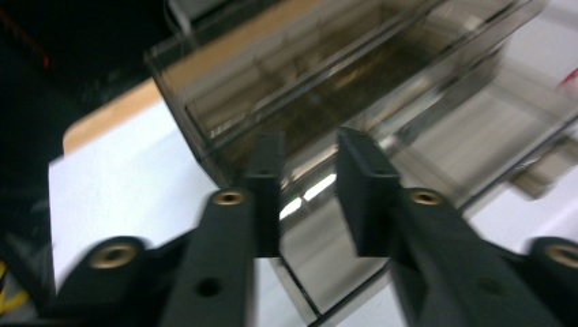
From where this photo was taken, how far away is the surface at (221, 218)? Reply in plain English. The surface at (221, 218) appears at a camera distance of 6.9 cm.
Compute the depth of the surface at (92, 23) in camera coordinates. Reply in plain English. The camera sees the surface at (92, 23) at a depth of 144.7 cm.
How far is the surface at (79, 180) from the surface at (412, 160)? Reply in plain English. The vector from the surface at (79, 180) to the surface at (412, 160) has a length of 33.2 cm.
